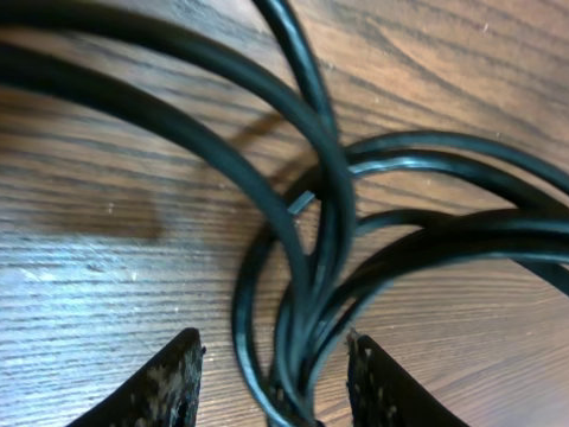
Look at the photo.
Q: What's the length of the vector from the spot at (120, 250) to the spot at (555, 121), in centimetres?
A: About 19.0 cm, straight-line.
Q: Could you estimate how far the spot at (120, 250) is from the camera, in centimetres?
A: The camera is 10.5 cm from the spot at (120, 250).
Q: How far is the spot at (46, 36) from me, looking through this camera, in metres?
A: The camera is 0.077 m from the spot at (46, 36).
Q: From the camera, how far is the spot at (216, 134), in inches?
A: I'd estimate 4.0 in.
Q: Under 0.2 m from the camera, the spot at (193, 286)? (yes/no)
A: Yes.
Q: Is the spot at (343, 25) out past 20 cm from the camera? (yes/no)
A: No.
